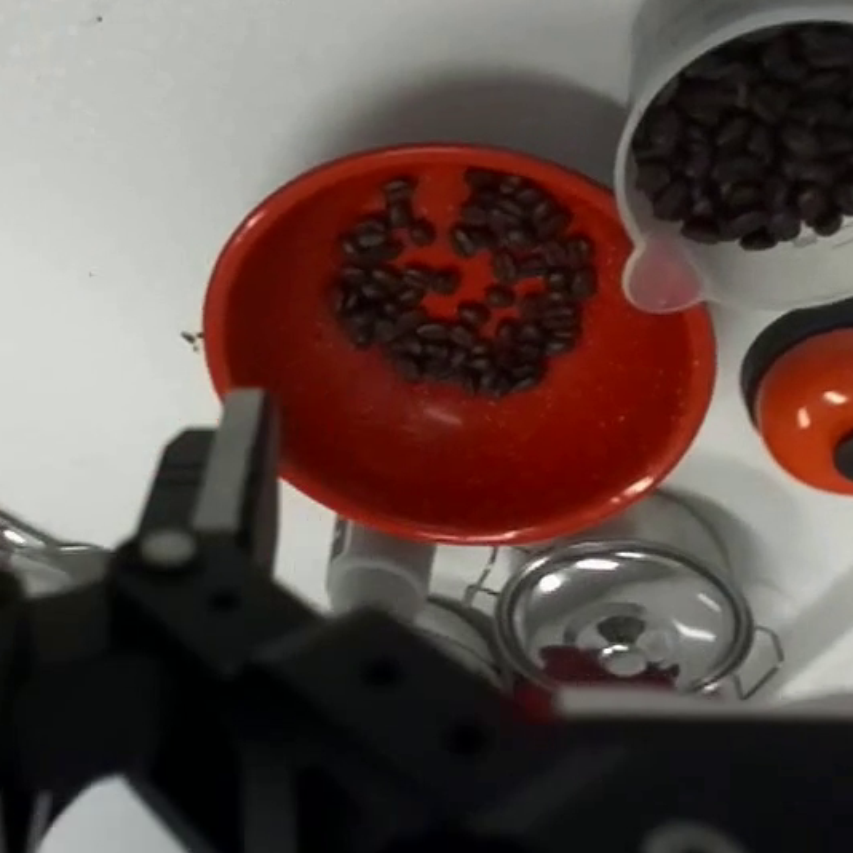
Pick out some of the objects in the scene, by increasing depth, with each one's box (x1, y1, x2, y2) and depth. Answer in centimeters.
- red bowl: [203, 145, 714, 543], 40.8 cm
- small metal pot: [495, 494, 783, 700], 44.5 cm

